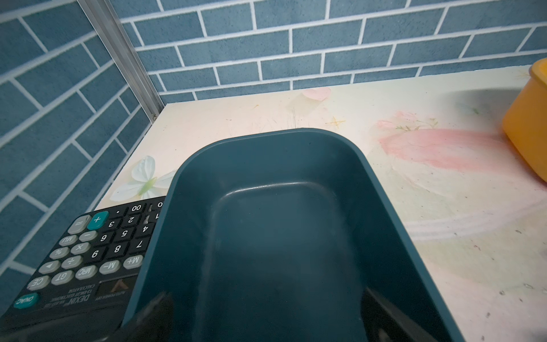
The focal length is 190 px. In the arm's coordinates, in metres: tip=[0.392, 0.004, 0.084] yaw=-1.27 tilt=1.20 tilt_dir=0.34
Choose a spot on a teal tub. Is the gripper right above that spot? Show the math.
Teal tub: at (267, 142)
Spot straight below the gripper: (276, 317)
Error right in the image ≈ -0.002 m
Error up in the image ≈ 0.136 m
Image right, in the arm's axes = (cos(yaw), sin(yaw)) = (cos(-1.27), sin(-1.27)) = (0.296, -0.955)
Image up, in the arm's axes = (-sin(yaw), cos(yaw)) = (0.955, 0.296)
Move = error right × image right + error up × image up = -0.002 × (0.296, -0.955) + 0.136 × (0.955, 0.296) = (0.129, 0.042) m
Goal = tip + move = (0.392, 0.004) + (0.129, 0.042) = (0.521, 0.046) m
Length of the move = √(0.129² + 0.042²) = 0.136 m
Lined up (within 0.02 m)? 0.136 ≥ 0.02, so no
